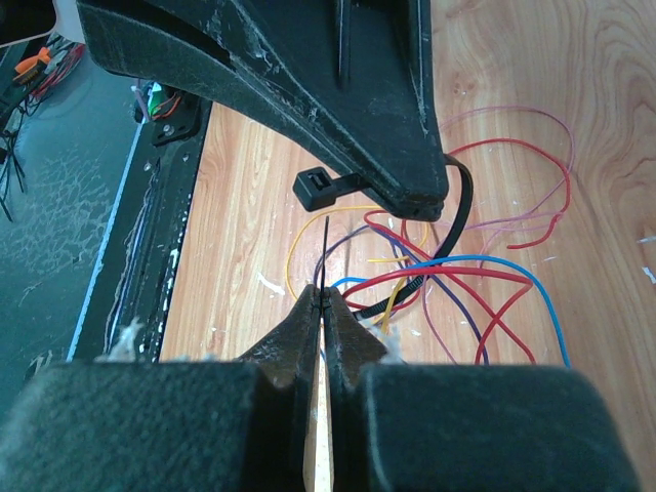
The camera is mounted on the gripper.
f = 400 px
Q: Distance from camera to the surface at (452, 474): does it exceed 0.6 inches? Yes or no?
A: yes
Q: Let me know the depth of the surface at (546, 294). Measure in inches. Tell me briefly.
A: 8.9 inches.
Q: the depth at the surface at (487, 138)? Measure in inches. Answer in a sentence.
A: The camera is 11.2 inches from the surface at (487, 138).
Q: i need the depth for the surface at (126, 92)
Measure in inches. Tell me briefly.
A: 23.3 inches or so.
Q: How far away from the viewer does the surface at (176, 42) sit? Measure in inches. Tell me briefly.
A: Approximately 4.5 inches.
